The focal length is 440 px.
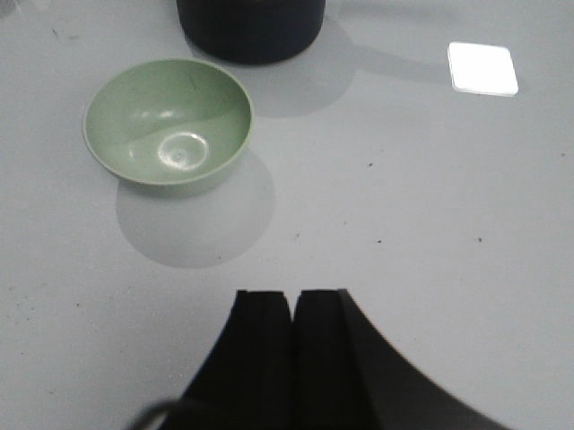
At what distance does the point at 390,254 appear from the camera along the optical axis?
37.2 cm

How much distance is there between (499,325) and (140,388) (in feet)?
0.90

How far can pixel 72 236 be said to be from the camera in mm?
361

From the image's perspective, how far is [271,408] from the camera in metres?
0.07

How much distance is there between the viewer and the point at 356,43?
502mm

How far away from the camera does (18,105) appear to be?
424 mm

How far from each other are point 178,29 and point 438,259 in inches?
14.42

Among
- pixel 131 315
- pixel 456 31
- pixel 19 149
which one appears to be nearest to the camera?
pixel 131 315

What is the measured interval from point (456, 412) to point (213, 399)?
39 millimetres

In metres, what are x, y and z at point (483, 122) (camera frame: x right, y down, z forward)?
(0.204, -0.084, 0.455)

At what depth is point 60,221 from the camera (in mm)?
367

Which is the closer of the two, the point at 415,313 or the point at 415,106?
the point at 415,313

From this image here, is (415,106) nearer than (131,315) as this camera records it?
No

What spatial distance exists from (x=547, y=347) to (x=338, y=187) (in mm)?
207

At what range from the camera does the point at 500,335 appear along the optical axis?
1.132ft

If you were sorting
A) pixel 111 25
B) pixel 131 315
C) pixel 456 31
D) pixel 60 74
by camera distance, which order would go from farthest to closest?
pixel 456 31
pixel 111 25
pixel 60 74
pixel 131 315

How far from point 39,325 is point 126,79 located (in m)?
0.21

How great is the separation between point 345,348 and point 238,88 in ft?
1.06

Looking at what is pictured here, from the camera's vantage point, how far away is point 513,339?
1.128 feet

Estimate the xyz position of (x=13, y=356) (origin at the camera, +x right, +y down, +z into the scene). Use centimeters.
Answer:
(-19.0, 10.7, 31.3)

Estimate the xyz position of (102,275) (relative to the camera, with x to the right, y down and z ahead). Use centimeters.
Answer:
(-14.2, 5.5, 34.7)

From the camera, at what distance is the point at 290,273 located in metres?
0.36

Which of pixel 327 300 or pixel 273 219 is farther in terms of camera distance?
pixel 273 219
